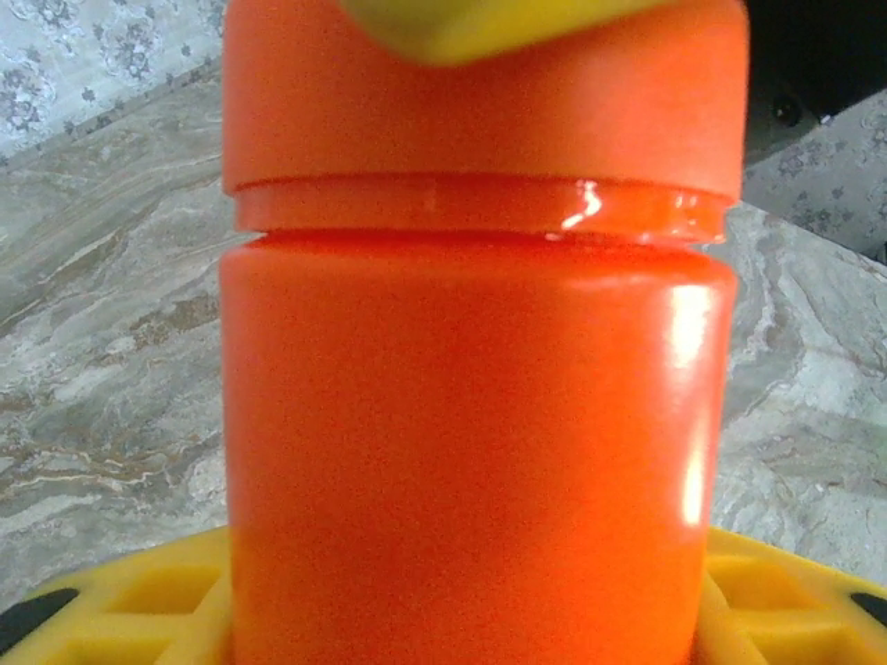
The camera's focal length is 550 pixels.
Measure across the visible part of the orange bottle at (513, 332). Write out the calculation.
True size ≈ 5.2 cm
Edges: (223, 332), (728, 332)
Size in pixels = 728 - 223 = 505 px
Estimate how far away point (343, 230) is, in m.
0.049
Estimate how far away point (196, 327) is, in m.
0.371
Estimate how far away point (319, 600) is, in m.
0.053
